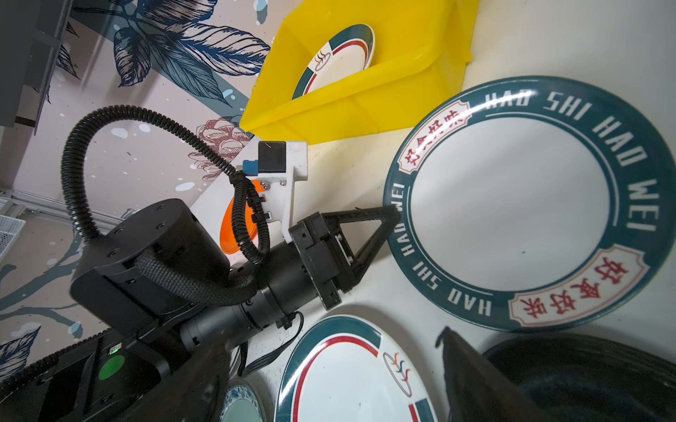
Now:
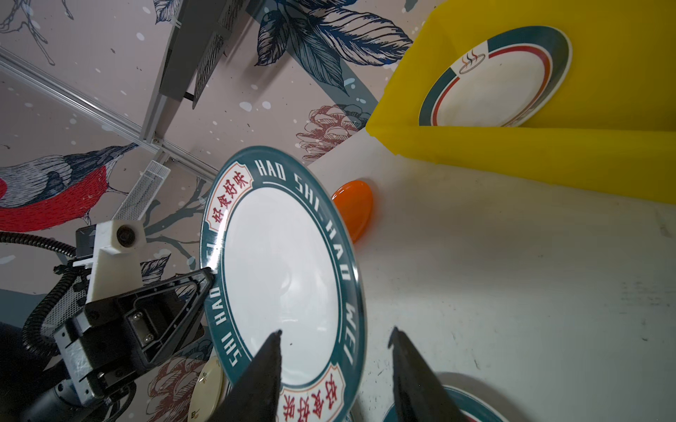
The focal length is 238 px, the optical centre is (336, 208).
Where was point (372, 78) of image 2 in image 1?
[248, 87]
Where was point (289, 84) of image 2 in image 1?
[165, 102]
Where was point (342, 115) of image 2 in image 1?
[231, 127]
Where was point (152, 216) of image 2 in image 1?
[5, 285]
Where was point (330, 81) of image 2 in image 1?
[208, 94]
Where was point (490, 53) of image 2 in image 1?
[333, 51]
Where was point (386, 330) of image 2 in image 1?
hidden
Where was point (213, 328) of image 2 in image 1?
moved
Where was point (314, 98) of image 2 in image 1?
[196, 114]
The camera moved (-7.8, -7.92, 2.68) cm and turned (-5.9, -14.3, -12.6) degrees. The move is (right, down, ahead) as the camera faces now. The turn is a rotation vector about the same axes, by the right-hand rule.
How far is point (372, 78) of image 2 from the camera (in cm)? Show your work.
Match in image 1: (248, 87)
Lens distortion: small, but non-square pixels can throw off triangulation
Depth by eye ≈ 53.8 cm
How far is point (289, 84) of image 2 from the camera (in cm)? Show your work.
Match in image 1: (165, 102)
Lens distortion: small, but non-square pixels can throw off triangulation
Depth by eye ≈ 58.1 cm
